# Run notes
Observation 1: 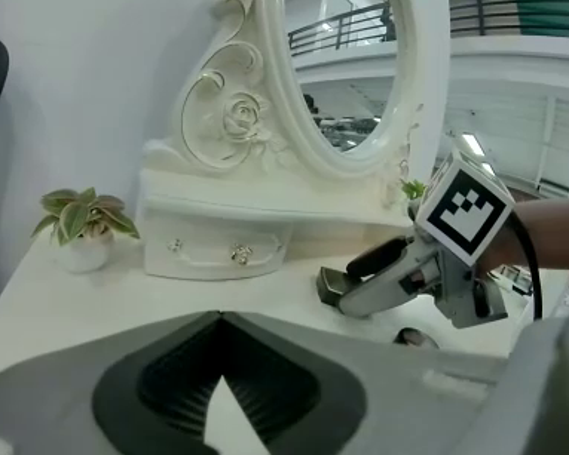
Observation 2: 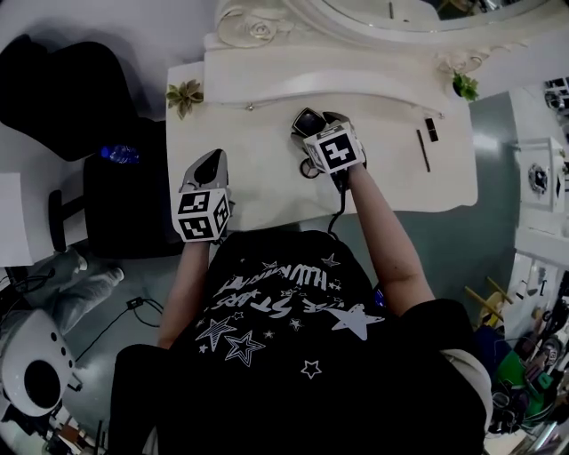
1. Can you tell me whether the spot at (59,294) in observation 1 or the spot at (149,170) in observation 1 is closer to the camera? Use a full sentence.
Between the spot at (59,294) in observation 1 and the spot at (149,170) in observation 1, the lens is nearest to the spot at (59,294) in observation 1.
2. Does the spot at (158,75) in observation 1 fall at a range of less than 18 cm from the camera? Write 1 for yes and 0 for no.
0
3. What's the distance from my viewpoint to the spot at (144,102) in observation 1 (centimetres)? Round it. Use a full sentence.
The camera's distance to the spot at (144,102) in observation 1 comes out to 26 cm.
